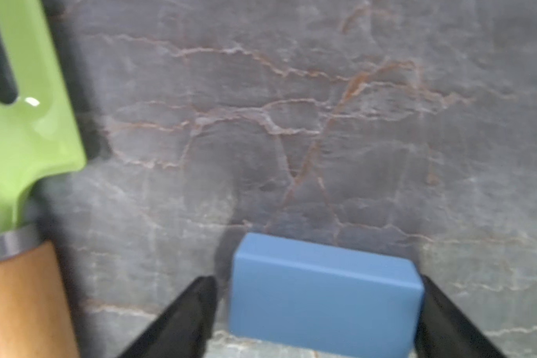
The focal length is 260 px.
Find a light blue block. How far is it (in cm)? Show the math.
Location: (331, 299)
Edges: (232, 282), (418, 314)
Span in pixels = sqrt((418 - 232)**2 + (314 - 282)**2) = 189 px
Physical span ~ 5.9 cm
Depth = focal length * physical span / span in pixels = 260 * 5.9 / 189 = 8.1 cm
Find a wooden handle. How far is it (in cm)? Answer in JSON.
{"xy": [13, 291], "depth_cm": 8.2}
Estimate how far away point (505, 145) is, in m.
0.09
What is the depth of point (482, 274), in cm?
9.4
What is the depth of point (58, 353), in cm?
9.1
